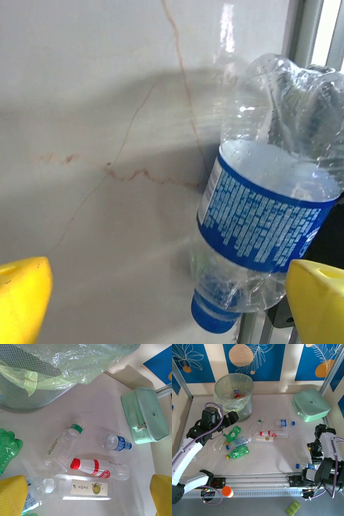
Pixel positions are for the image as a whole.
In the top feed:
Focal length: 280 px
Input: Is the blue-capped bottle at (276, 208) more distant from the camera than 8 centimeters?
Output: Yes.
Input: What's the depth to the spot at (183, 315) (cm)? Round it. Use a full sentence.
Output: Relative to the camera, the spot at (183, 315) sits at a depth of 21 centimeters.
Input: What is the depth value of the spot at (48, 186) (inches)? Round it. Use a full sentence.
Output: The depth of the spot at (48, 186) is 6 inches.
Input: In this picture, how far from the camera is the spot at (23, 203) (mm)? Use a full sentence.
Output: The camera sees the spot at (23, 203) at a depth of 150 millimeters.
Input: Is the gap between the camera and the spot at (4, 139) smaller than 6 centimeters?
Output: No.
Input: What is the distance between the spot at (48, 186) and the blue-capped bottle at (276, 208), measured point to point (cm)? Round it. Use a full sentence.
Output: distance from the spot at (48, 186) to the blue-capped bottle at (276, 208) is roughly 11 centimeters
